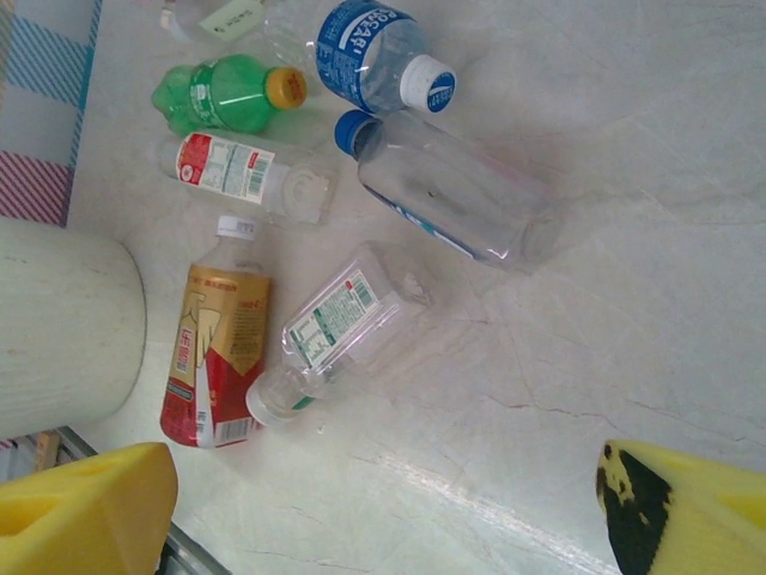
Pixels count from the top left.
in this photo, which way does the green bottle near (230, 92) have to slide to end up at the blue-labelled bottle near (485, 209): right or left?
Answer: Right.
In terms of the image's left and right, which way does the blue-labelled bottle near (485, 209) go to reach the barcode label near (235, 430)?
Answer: Left.
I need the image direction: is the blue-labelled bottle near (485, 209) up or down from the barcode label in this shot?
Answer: Up.
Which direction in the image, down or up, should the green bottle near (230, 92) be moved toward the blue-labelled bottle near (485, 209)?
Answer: Down.
